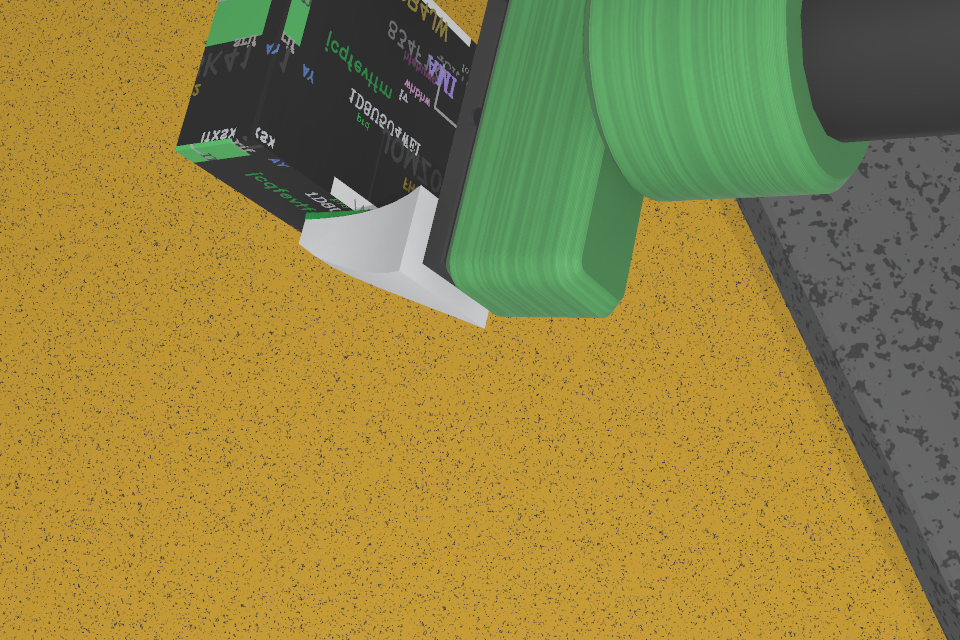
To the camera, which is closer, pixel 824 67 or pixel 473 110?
pixel 824 67

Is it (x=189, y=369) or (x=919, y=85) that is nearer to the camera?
(x=919, y=85)

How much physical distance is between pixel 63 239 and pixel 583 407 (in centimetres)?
49.5

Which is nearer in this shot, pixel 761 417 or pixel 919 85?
pixel 919 85

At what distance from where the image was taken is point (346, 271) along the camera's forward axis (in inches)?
12.44

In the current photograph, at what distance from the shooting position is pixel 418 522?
3.515 feet

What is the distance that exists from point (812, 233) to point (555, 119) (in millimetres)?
171

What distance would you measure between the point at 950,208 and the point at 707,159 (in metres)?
0.196

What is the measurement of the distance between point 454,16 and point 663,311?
34.4cm

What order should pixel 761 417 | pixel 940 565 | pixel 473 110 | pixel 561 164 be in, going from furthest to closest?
pixel 761 417
pixel 940 565
pixel 473 110
pixel 561 164

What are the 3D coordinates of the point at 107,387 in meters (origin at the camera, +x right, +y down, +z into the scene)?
(-0.329, 0.060, 1.104)

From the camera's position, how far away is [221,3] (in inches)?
12.51

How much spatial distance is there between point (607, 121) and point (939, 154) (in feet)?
0.680

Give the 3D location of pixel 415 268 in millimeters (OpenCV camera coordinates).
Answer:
(-15, -12, 286)

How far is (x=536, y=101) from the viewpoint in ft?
0.929

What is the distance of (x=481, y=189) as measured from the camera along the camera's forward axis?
282 mm

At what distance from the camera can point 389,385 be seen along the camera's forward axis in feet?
3.610

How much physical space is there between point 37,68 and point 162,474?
408 mm

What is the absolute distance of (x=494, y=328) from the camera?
1.111 m

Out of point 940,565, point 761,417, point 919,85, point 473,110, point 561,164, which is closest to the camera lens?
point 919,85

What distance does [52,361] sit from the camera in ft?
3.643

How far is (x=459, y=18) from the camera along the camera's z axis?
3.884 feet

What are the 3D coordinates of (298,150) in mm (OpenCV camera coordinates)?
(-44, -41, 304)
